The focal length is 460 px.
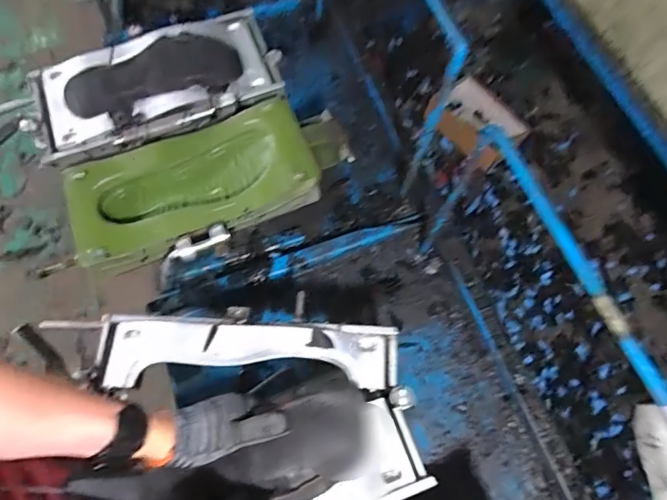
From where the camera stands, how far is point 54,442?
0.423 m

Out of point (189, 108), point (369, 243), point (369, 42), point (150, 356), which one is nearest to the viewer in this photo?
point (150, 356)

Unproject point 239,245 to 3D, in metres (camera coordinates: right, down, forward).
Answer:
(-0.172, -0.009, 0.839)

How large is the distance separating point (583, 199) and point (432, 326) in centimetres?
128.3

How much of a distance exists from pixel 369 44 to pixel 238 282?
147.2cm

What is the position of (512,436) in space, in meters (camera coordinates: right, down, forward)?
(0.275, 0.287, 0.711)

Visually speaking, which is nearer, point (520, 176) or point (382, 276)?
point (382, 276)

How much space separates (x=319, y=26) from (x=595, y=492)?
147.7 centimetres

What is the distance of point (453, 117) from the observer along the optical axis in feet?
5.863

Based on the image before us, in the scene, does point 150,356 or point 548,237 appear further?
point 548,237

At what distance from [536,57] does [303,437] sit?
6.399 feet

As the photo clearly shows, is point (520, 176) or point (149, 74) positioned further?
point (520, 176)

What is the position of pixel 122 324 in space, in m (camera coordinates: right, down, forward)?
(-0.282, 0.099, 0.619)

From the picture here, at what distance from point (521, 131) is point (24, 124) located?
1.547 m

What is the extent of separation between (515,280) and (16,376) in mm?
1497

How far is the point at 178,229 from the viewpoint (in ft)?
2.313

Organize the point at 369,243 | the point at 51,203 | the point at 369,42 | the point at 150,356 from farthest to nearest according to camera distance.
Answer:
the point at 369,42 → the point at 51,203 → the point at 369,243 → the point at 150,356

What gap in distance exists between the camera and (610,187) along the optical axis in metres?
1.736

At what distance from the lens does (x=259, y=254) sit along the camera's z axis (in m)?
0.828

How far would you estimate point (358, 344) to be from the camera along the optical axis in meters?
0.608

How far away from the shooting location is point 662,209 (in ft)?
5.489

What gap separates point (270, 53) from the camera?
32.37 inches

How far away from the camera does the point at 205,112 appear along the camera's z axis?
29.57 inches
